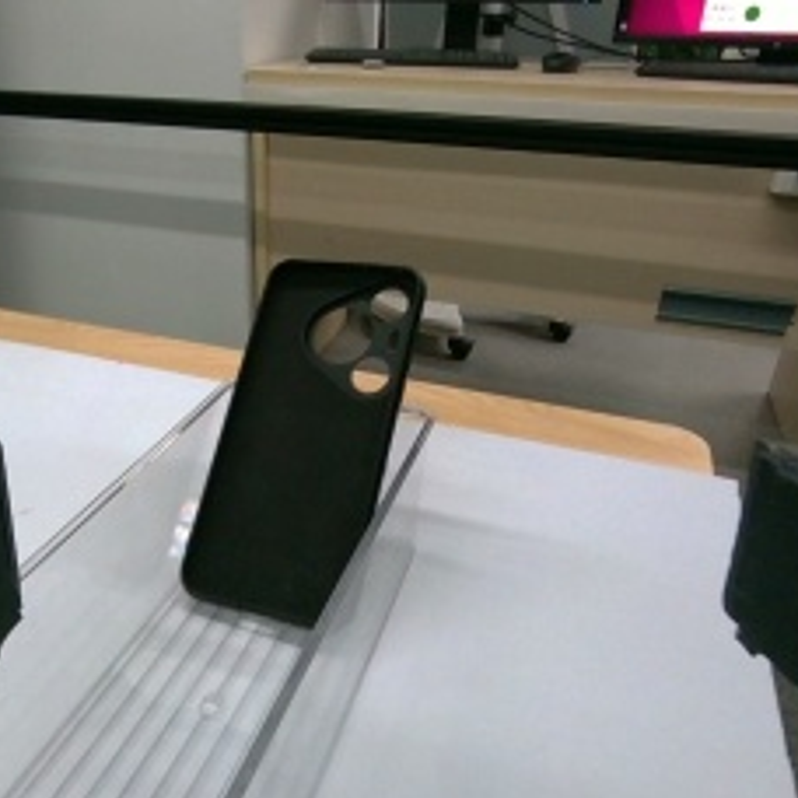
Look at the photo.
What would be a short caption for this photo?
Phone case propped in a clear tray

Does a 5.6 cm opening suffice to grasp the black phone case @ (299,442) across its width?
no

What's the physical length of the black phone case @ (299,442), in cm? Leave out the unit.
16.5

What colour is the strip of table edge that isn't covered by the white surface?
The exposed table edge is a light orange-brown wood colour.

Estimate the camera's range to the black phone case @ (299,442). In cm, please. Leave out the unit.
33.9

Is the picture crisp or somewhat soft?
The picture is somewhat soft, with little fine detail.

